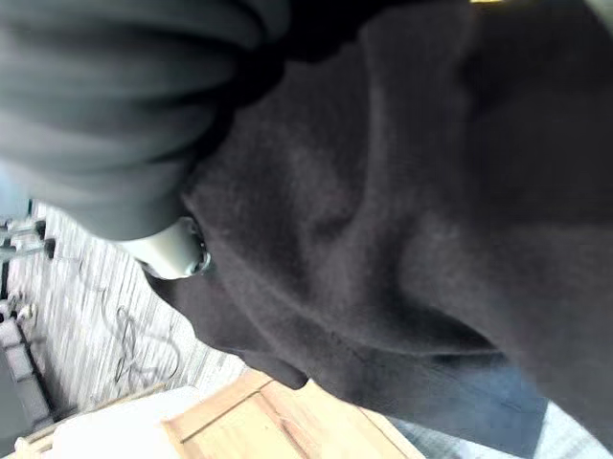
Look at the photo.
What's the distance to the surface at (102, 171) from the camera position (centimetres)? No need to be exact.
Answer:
6 cm
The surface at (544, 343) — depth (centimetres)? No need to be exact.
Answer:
5 cm
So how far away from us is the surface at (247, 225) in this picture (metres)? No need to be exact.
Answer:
0.07 m
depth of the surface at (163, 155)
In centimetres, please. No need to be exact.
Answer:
6 cm
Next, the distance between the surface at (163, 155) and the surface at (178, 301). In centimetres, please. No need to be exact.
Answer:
7 cm
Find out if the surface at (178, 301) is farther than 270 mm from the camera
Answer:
no
